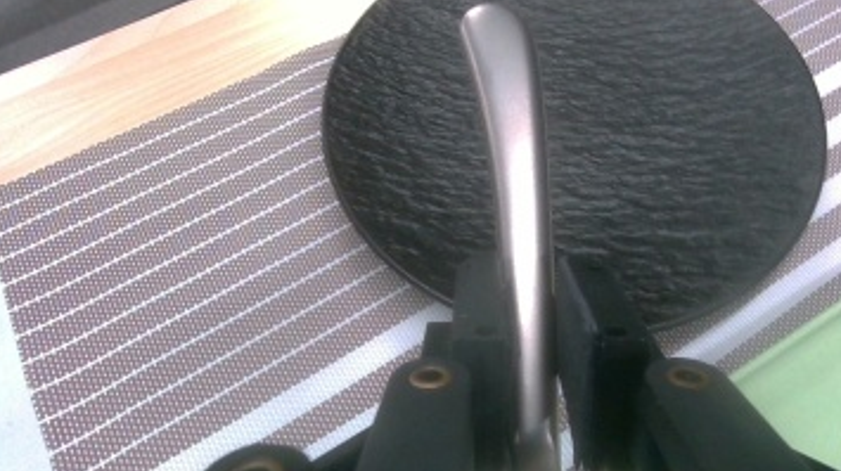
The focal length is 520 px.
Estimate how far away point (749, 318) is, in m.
0.20
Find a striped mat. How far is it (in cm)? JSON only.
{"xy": [181, 278], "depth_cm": 21.0}
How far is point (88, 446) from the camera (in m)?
0.18
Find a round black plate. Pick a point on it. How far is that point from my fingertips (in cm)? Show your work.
Where the fingertips would meet: pixel (525, 299), depth ≈ 11.4 cm
Round black plate: pixel (643, 121), depth ≈ 22.4 cm
Ahead = object depth - fingertip depth = 22.4 - 11.4 = 11.0 cm
Right of the fingertips ≈ 6.1 cm
Down from the fingertips ≈ -7.0 cm
Straight-line distance = sqrt(ahead^2 + right^2 + down^2) = sqrt(11.0^2 + 6.1^2 + (-7.0)^2) = 14.4 cm
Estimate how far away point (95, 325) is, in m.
0.20
